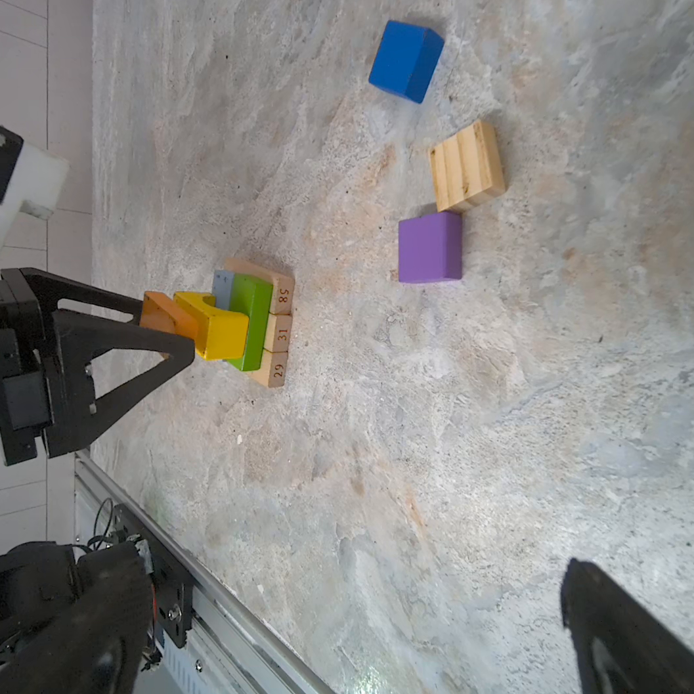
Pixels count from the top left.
(1) Is the dark-blue cube at (408, 54) down or up from the green bar as it appears in the image?
Solution: up
(2) Relative position in the image: is the dark-blue cube at (408, 54) right or left of the yellow notched block at (220, 339)?
Solution: right
(3) So in this shot, is the green bar right or left of the dark-blue cube at (408, 54)?
Solution: left
(4) As seen in the frame, should the yellow notched block at (220, 339) be carried up or down to reach the dark-blue cube at (408, 54)?
Solution: up
